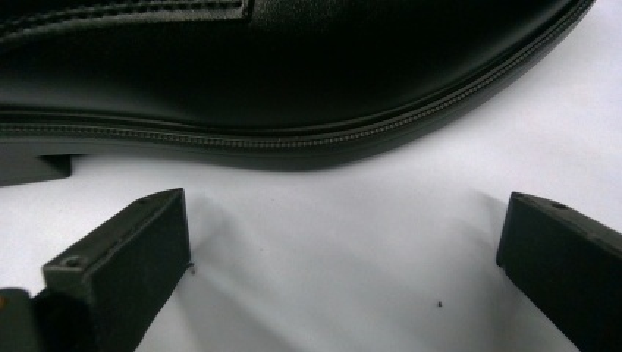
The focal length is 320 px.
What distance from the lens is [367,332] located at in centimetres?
10.7

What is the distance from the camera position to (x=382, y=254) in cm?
11.5

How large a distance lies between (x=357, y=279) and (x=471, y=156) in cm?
6.7

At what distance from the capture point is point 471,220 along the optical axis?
0.118m

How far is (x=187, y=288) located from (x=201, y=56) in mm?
67

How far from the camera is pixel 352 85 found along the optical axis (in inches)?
3.87

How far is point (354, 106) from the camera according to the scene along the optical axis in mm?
104

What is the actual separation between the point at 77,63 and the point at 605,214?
176 mm

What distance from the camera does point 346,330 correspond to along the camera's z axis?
0.351ft

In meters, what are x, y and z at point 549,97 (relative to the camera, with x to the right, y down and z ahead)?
(0.102, -0.033, 0.135)

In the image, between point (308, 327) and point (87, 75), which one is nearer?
point (87, 75)

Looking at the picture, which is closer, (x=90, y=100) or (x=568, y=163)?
(x=90, y=100)

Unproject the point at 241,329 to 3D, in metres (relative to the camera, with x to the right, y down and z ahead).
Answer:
(-0.023, 0.052, 0.107)

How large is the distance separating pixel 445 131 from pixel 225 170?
0.091 m

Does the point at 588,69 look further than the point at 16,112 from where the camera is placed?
Yes

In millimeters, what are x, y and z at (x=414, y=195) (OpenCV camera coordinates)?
(40, 8, 122)

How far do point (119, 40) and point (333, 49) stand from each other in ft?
0.179

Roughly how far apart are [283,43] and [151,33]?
0.107ft

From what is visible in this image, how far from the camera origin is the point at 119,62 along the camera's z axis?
82mm

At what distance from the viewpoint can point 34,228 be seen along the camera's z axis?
12.1 cm

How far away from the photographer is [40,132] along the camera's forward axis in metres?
0.096
